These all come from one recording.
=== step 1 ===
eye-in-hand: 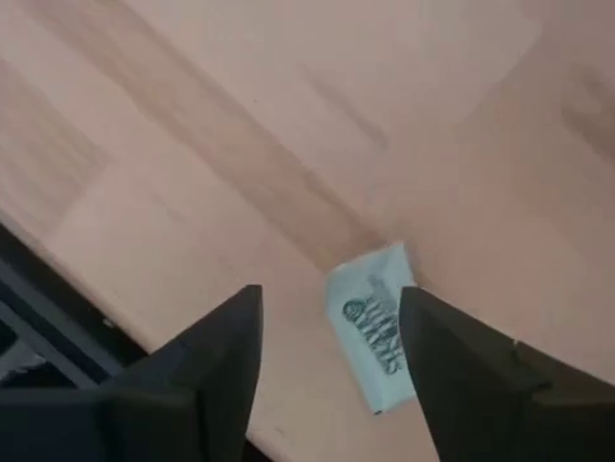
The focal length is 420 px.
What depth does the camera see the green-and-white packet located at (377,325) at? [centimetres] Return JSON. {"result_cm": 16.5}
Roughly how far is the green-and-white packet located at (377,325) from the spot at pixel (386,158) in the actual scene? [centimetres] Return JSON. {"result_cm": 6.5}
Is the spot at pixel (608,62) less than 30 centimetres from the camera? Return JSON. {"result": true}
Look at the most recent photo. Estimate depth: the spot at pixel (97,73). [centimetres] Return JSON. {"result_cm": 16.5}
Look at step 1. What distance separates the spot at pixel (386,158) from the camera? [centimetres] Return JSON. {"result_cm": 16.0}
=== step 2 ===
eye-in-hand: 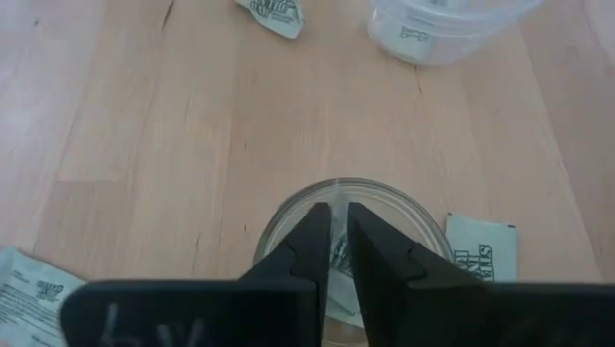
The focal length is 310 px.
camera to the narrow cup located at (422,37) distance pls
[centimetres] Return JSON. {"result_cm": 16.6}
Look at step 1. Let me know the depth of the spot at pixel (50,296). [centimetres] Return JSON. {"result_cm": 17.3}
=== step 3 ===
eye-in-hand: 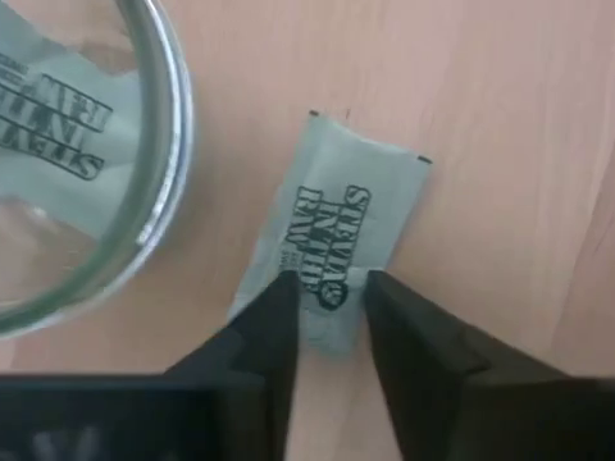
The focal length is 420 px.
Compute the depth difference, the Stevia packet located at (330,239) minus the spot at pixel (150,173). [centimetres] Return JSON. {"result_cm": 3.9}
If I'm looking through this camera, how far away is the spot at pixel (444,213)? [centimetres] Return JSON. {"result_cm": 10.9}
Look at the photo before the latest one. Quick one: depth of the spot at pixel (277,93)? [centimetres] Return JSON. {"result_cm": 18.9}
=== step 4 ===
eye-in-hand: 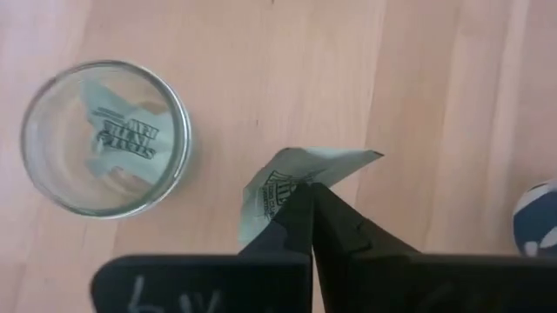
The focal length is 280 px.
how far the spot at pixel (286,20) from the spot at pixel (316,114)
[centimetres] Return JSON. {"result_cm": 6.3}
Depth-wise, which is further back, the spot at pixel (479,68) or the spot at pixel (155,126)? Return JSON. {"result": "spot at pixel (479,68)"}
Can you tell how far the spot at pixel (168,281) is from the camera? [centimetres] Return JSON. {"result_cm": 3.4}
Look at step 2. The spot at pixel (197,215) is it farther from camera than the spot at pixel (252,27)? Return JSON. {"result": false}
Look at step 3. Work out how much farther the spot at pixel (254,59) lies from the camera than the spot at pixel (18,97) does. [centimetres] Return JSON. {"result_cm": 2.8}
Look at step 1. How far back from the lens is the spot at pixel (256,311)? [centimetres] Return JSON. {"result_cm": 8.6}
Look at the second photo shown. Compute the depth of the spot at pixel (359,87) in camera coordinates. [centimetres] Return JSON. {"result_cm": 19.0}
